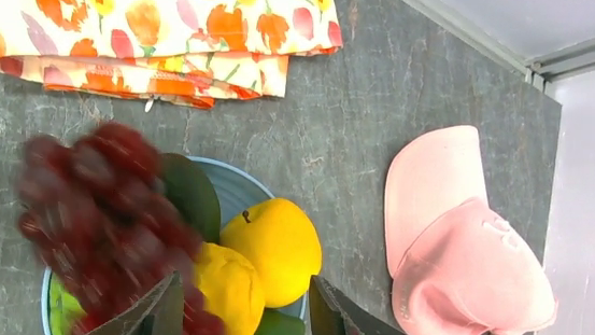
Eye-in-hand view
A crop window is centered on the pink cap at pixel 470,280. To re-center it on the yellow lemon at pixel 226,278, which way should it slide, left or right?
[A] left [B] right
[A] left

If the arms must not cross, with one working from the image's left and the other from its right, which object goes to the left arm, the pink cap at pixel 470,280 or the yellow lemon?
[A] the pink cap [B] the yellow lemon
[B] the yellow lemon

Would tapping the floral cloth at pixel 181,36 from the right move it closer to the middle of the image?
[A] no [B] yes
[A] no

